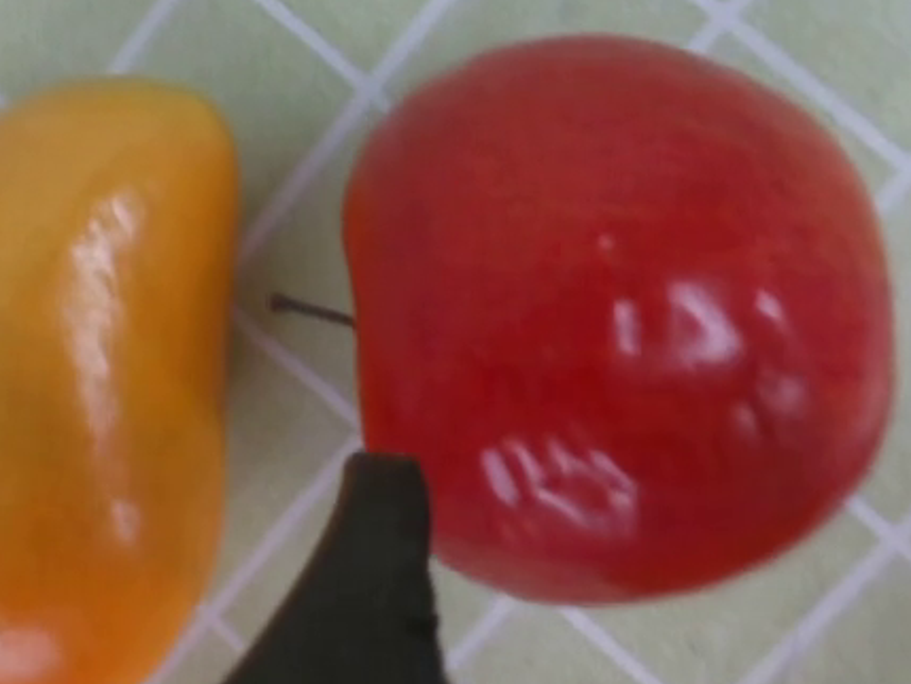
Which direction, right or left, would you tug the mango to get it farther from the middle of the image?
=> Left
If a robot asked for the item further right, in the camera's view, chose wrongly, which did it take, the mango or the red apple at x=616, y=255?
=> The mango
